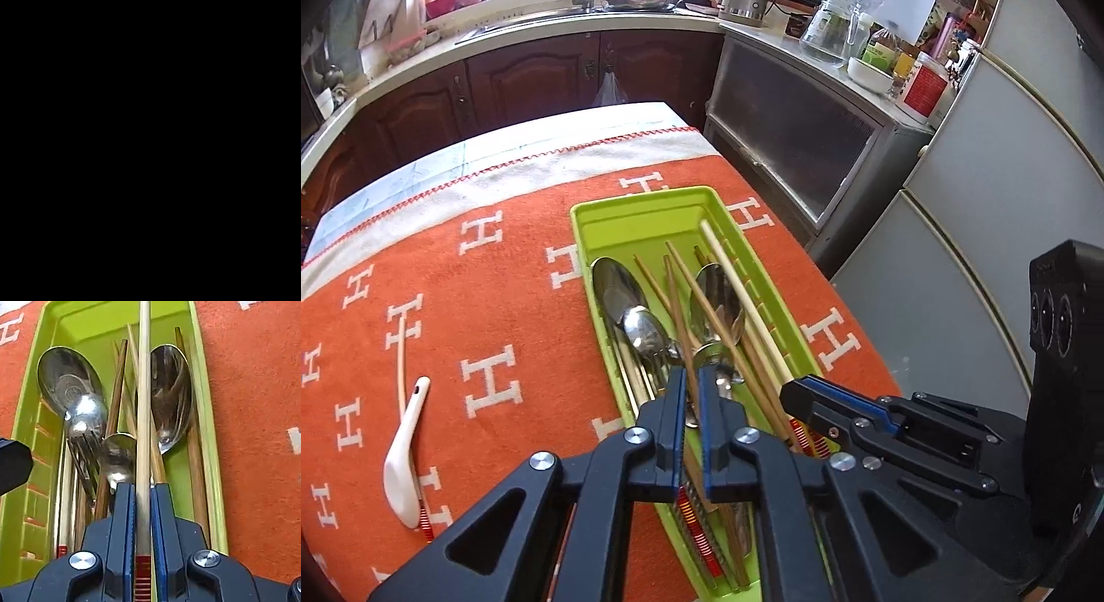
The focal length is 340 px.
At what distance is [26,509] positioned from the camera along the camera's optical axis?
0.182 metres

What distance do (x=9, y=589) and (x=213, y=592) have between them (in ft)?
0.166

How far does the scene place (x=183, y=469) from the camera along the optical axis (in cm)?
19.2

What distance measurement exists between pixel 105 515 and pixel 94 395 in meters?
0.086

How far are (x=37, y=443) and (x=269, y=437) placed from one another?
141 millimetres

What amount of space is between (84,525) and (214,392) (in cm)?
11.5

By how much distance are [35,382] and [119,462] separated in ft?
0.283

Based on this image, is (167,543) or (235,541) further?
(235,541)

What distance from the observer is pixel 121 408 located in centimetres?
22.0

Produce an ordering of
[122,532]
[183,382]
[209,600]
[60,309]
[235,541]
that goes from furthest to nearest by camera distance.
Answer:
[60,309] > [183,382] > [235,541] > [122,532] > [209,600]

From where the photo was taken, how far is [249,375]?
205 mm

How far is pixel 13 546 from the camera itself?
0.166 metres

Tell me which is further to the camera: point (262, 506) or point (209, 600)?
point (262, 506)

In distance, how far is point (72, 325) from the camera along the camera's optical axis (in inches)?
10.00

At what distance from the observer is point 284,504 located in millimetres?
166

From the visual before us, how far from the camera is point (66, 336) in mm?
258

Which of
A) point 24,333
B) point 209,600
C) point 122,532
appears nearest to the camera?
point 209,600

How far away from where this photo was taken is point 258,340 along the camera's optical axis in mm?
214

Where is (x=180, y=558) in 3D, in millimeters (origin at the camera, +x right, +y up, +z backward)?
(8, -28, -85)

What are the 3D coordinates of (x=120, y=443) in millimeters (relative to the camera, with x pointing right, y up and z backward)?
(-16, 5, -182)

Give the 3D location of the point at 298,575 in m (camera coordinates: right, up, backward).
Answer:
(0.074, -0.064, -0.148)

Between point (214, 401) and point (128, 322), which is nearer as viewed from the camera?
point (214, 401)

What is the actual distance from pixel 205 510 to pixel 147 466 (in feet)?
0.196
